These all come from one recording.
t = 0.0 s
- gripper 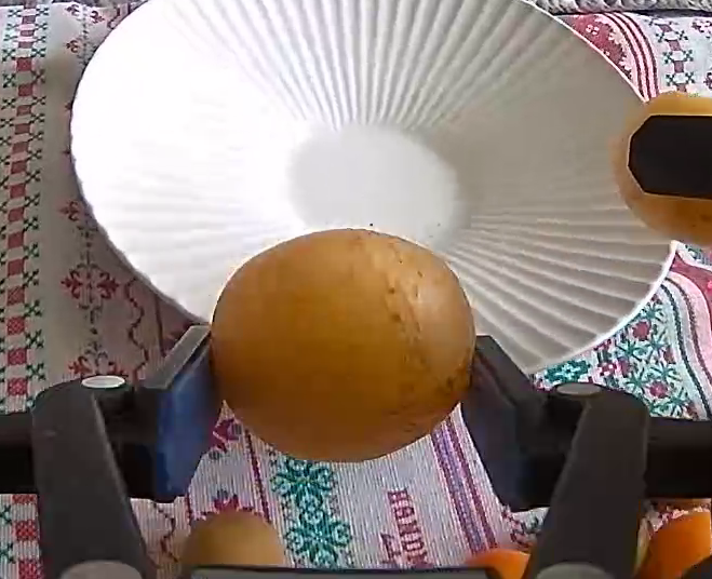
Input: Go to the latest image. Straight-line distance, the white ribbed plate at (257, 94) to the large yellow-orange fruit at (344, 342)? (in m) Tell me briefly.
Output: Roughly 0.20 m in a straight line.
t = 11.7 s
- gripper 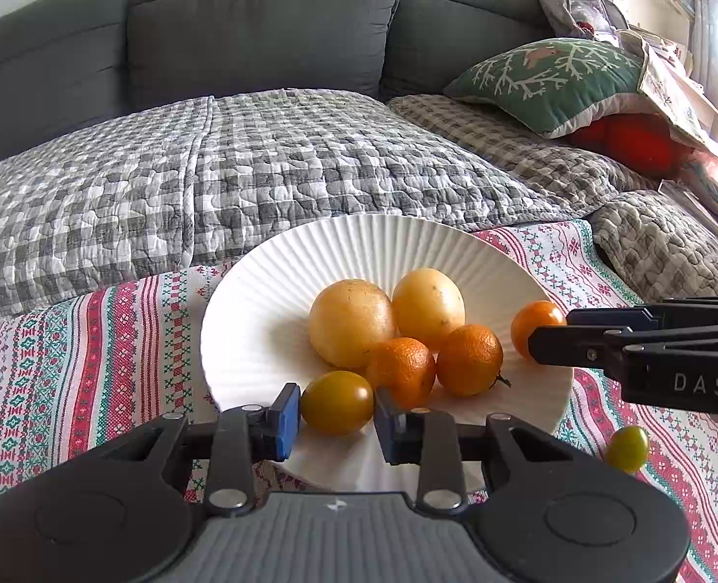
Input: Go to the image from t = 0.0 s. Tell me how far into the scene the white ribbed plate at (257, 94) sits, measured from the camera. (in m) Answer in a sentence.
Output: It's about 0.30 m away.
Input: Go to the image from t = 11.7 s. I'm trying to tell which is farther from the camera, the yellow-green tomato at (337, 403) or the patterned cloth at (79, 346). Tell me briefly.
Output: the patterned cloth
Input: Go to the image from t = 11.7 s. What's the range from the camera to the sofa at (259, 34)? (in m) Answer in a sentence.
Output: It's about 0.58 m away.
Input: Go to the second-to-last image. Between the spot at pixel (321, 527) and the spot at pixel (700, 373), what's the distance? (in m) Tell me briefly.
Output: Roughly 0.14 m.
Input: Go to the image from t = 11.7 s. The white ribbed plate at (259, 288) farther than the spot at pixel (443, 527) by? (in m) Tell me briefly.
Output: Around 0.17 m, I think.
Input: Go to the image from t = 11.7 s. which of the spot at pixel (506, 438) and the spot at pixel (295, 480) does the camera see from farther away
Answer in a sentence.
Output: The spot at pixel (295, 480) is further.
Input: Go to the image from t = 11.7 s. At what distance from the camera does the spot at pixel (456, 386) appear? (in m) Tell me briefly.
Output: Looks like 0.17 m.
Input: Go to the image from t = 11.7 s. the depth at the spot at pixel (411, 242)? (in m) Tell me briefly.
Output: 0.27 m from the camera.
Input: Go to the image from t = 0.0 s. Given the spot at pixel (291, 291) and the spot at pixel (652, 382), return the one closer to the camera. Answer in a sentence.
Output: The closer one is the spot at pixel (291, 291).
